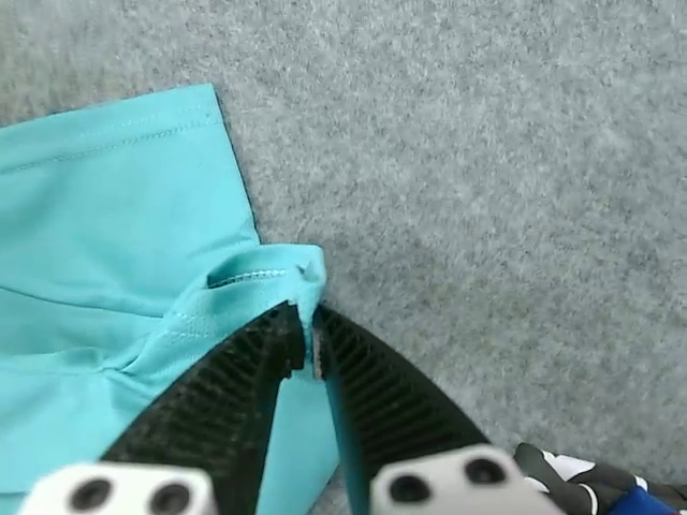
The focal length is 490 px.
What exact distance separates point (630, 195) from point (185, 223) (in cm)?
19.8

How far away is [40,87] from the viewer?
198 millimetres

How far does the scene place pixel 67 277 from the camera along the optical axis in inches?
7.58

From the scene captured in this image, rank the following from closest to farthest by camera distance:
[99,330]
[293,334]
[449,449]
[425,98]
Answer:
[449,449] < [293,334] < [99,330] < [425,98]

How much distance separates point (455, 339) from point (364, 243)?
0.192 feet

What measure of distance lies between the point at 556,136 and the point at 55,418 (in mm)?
234

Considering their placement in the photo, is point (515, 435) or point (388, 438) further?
point (515, 435)

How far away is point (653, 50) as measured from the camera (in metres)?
0.224

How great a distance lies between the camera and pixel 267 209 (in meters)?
0.206

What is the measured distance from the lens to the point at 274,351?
0.377ft

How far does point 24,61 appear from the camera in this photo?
0.646 ft

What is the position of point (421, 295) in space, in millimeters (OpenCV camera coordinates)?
(37, 19, 213)

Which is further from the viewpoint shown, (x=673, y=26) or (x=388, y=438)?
(x=673, y=26)

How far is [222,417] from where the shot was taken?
9.2cm

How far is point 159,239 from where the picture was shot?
20.0cm

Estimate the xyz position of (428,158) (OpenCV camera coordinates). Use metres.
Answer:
(0.040, -0.041, 0.213)

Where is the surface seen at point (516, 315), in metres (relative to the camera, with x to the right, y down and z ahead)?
(0.080, 0.029, 0.217)

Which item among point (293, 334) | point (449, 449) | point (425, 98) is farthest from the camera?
point (425, 98)

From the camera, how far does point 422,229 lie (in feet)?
0.698

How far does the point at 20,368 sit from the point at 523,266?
207 mm

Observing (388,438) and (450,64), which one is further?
(450,64)

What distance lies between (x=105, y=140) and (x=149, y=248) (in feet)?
0.157

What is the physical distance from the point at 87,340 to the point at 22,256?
0.151 ft
